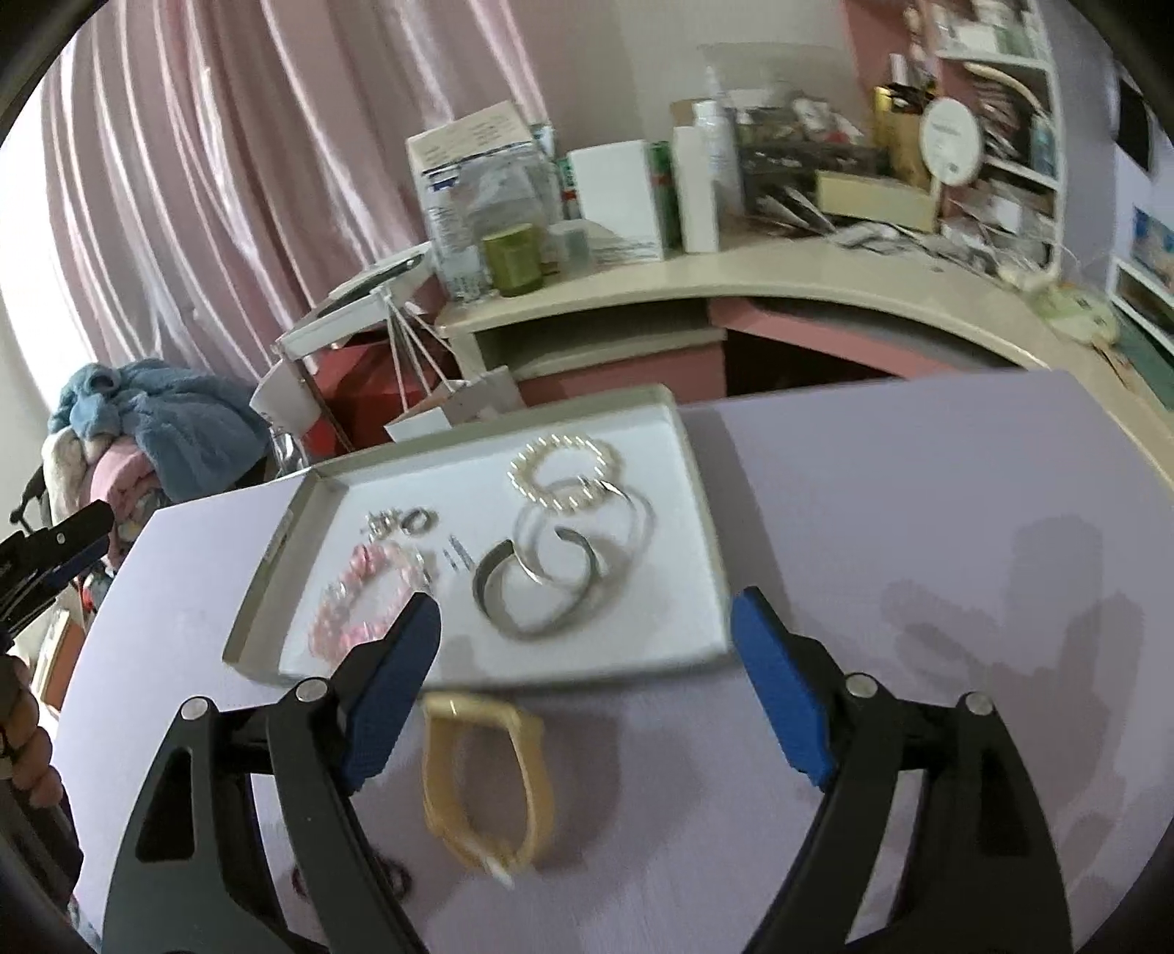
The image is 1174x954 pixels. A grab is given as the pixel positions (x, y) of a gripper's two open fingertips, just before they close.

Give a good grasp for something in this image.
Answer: [[565, 567], [616, 550]]

